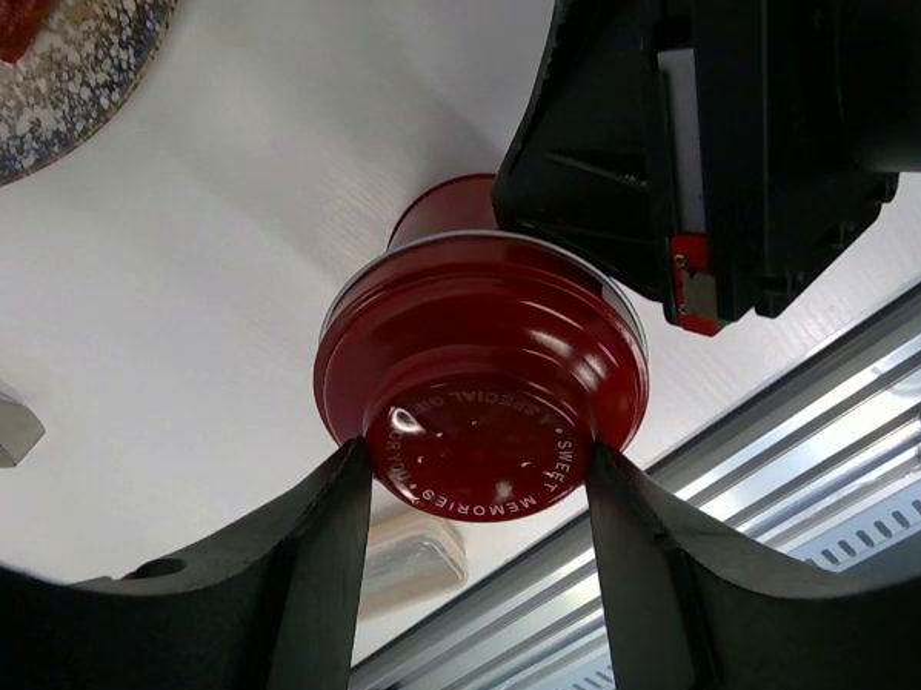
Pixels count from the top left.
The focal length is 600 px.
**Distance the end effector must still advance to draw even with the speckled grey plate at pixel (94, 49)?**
approx. 5.1 in

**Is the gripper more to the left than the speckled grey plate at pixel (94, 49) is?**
no

